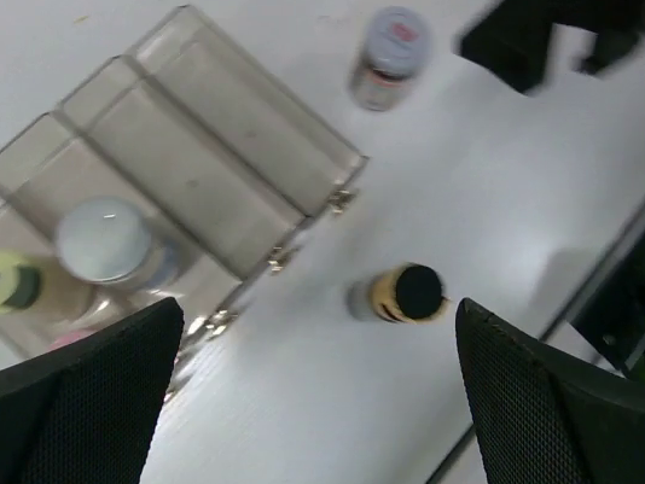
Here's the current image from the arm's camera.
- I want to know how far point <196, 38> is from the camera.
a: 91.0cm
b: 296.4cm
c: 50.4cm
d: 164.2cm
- c
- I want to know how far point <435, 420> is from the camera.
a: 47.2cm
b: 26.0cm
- a
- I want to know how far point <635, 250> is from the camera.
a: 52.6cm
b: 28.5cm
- a
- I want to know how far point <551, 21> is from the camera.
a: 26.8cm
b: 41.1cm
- a
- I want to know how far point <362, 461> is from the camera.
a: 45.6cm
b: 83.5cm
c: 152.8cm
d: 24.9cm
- a
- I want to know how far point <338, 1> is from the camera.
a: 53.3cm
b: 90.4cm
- a
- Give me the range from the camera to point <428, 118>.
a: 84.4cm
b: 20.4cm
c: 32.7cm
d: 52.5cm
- d
